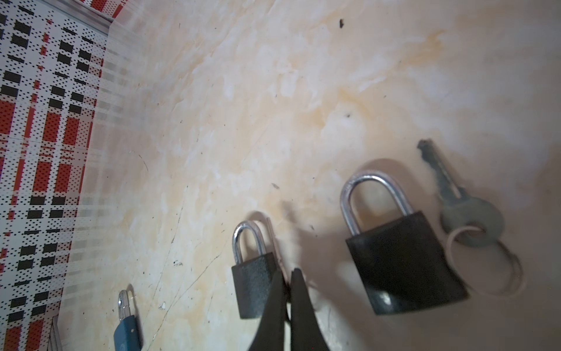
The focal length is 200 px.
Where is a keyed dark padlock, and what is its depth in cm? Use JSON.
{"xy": [410, 280], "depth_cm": 6.9}
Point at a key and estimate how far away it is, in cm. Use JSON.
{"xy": [466, 210], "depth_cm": 6.9}
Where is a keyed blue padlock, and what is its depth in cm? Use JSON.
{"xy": [125, 335], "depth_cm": 20.3}
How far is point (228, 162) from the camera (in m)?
0.156
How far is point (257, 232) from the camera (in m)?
0.122
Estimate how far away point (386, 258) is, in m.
0.075
